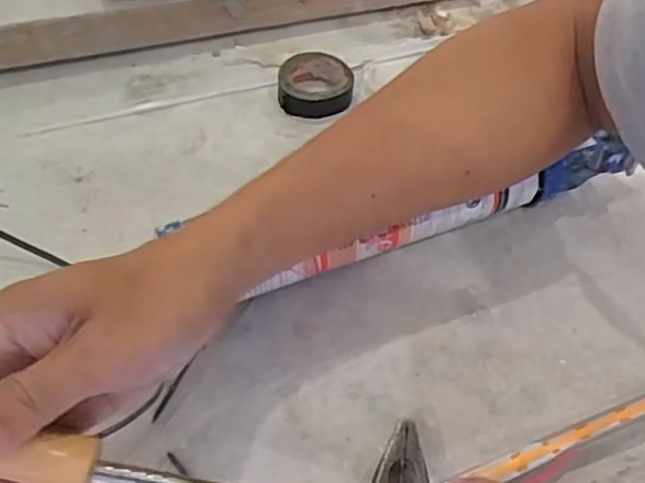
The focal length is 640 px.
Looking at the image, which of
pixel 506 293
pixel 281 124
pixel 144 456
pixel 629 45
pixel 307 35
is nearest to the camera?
pixel 629 45

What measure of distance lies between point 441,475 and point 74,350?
18.6 cm

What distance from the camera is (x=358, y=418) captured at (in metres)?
0.331

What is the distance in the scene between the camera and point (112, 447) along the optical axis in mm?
311

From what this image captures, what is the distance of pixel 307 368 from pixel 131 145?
0.202m

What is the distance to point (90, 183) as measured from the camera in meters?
0.415

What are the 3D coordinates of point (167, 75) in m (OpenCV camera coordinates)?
(-0.116, -0.125, 0.481)

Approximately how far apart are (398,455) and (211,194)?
20.7cm

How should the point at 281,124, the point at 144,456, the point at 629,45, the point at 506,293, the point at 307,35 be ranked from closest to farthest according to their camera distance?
the point at 629,45 → the point at 144,456 → the point at 506,293 → the point at 281,124 → the point at 307,35

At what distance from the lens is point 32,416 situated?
0.223 meters

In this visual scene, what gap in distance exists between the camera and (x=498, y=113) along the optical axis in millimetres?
306

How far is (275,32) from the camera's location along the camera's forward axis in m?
0.508

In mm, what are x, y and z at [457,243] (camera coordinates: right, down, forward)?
(84, 1, 397)

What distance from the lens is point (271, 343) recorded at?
35.3 centimetres

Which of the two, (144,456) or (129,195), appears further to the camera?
(129,195)

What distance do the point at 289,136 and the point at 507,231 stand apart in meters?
0.160

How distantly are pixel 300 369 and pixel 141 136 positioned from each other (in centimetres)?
20.4

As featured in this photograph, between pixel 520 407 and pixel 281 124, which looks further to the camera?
pixel 281 124

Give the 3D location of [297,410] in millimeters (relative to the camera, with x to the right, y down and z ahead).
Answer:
(-13, 87, 332)

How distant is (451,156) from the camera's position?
30.4 cm

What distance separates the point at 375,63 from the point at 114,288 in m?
0.313

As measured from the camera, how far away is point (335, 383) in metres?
0.341

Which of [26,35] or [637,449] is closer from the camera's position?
[637,449]
